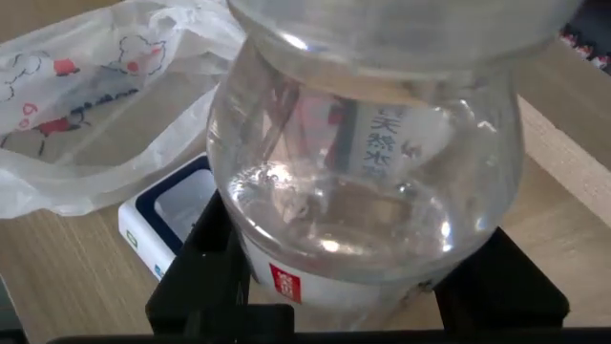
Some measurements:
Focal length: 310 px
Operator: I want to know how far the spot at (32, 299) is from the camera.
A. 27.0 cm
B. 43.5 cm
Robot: A. 27.0 cm
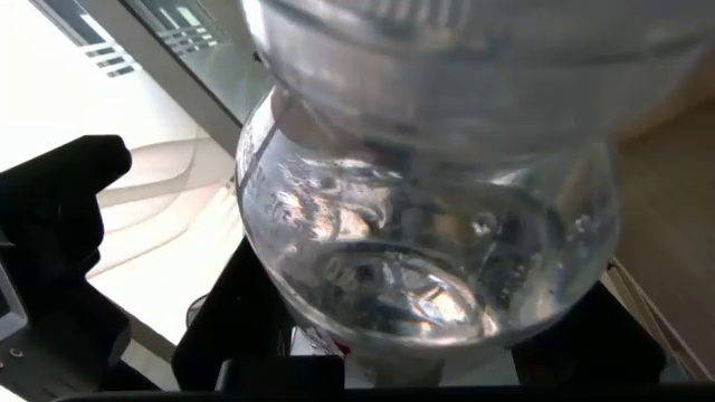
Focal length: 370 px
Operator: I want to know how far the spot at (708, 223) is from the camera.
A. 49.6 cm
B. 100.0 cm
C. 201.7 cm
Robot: A. 49.6 cm
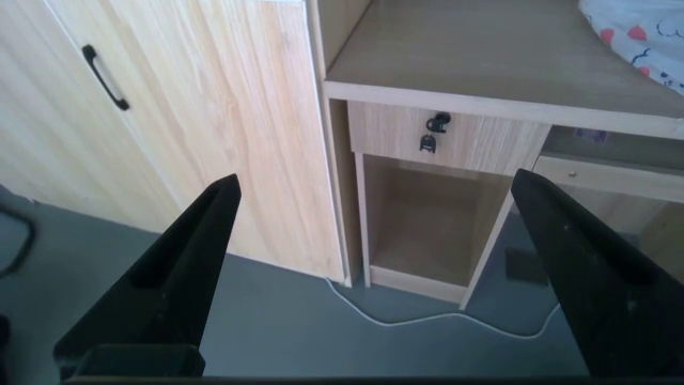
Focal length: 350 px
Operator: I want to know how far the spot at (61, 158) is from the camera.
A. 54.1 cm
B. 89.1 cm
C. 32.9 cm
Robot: B. 89.1 cm
